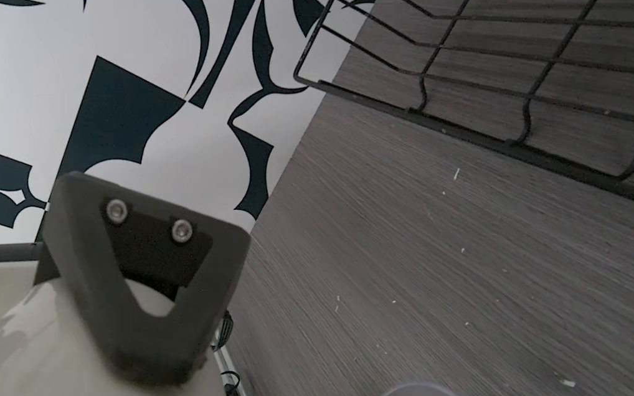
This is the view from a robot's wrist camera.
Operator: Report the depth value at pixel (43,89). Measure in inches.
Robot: 18.1
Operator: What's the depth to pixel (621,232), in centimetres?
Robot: 32.5
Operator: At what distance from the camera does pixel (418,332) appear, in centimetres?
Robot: 39.3
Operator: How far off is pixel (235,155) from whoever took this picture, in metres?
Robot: 0.622
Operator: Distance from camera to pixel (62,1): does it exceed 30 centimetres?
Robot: yes
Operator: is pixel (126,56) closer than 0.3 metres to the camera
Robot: no
